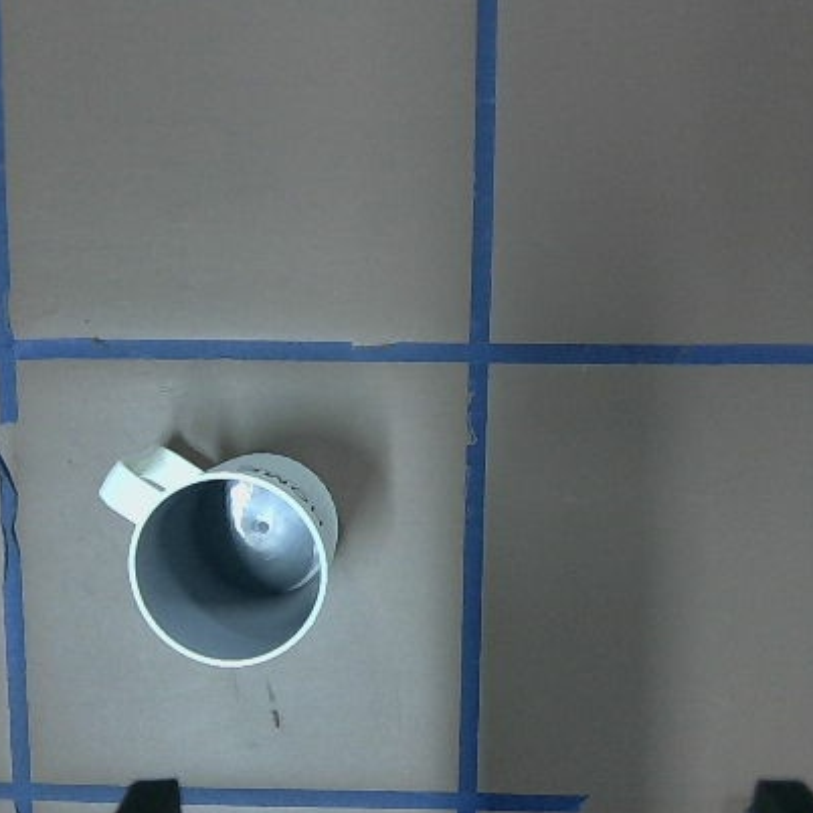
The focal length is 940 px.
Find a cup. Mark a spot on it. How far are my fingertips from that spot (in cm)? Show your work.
Where the fingertips would meet: pixel (460, 803), depth ≈ 16.0 cm
Cup: pixel (231, 538), depth ≈ 48.9 cm
Forward = object depth - fingertip depth = 48.9 - 16.0 = 32.9 cm
Right of the fingertips ≈ -9.4 cm
Down from the fingertips ≈ -2.0 cm
Distance = √(forward² + right² + down²) = √(32.9² + (-9.4)² + (-2.0)²) = 34.3 cm
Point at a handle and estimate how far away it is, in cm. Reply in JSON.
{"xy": [146, 478], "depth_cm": 44.6}
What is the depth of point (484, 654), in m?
0.493
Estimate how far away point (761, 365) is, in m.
0.469
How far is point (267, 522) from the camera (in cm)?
48.9
